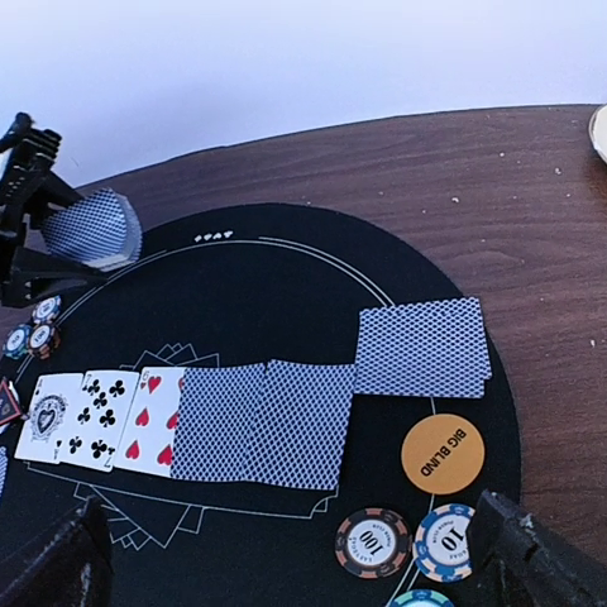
distance from fingertips to the card at (57, 392): 33 cm
